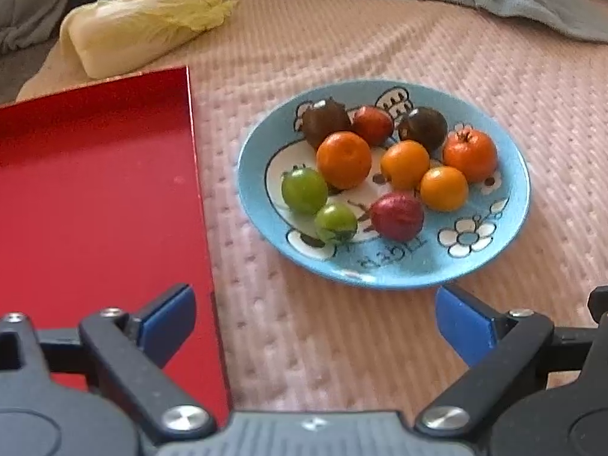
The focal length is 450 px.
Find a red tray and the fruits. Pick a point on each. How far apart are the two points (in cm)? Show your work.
Red tray: at (70, 197), depth ≈ 31.5 cm
Fruits: at (388, 167), depth ≈ 30.5 cm
Difference across the image ≈ 24.5 cm
Depth difference = 31.5 - 30.5 = 1.0 cm
Total distance = sqrt(difference across the image^2 + depth difference^2) = sqrt(24.5^2 + 1.0^2) = 24.5 cm
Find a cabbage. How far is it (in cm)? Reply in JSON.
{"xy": [142, 23], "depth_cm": 41.7}
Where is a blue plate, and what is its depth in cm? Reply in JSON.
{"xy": [508, 233], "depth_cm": 25.4}
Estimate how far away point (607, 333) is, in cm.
7.6
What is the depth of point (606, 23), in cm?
48.0
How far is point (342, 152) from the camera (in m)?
0.301
